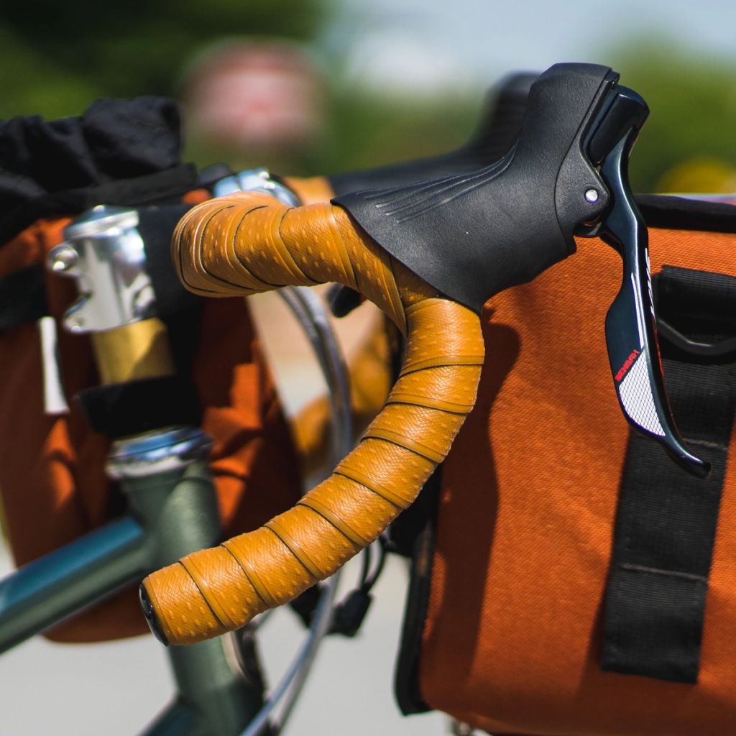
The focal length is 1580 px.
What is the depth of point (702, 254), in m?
0.640
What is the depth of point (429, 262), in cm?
56.6
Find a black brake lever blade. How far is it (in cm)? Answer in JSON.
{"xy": [637, 320], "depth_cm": 56.4}
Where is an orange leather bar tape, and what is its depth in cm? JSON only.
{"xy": [387, 443], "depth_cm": 55.6}
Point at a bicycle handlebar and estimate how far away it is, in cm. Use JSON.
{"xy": [433, 325], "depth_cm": 56.3}
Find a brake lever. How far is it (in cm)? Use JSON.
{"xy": [545, 226], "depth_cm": 57.8}
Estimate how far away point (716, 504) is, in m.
0.652
